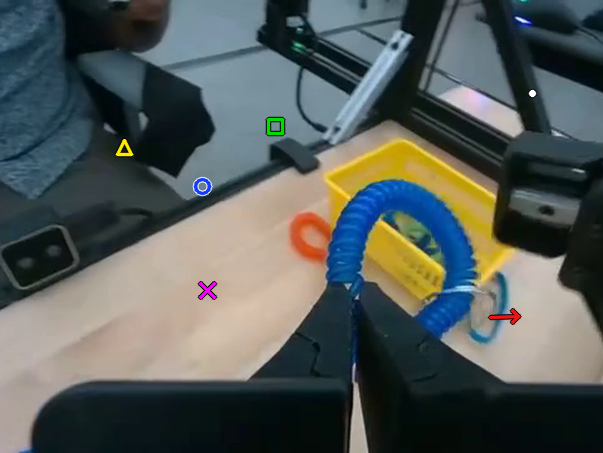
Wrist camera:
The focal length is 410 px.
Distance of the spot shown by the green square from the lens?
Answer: 75.6 in.
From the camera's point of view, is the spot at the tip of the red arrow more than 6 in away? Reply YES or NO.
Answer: YES.
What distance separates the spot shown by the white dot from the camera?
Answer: 15.4 in.
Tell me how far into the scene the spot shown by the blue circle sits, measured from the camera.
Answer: 16.0 in.
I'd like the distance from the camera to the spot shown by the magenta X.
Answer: 12.8 in.
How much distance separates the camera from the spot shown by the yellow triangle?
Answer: 28.1 in.
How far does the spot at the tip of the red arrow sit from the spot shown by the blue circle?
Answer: 12.3 in.
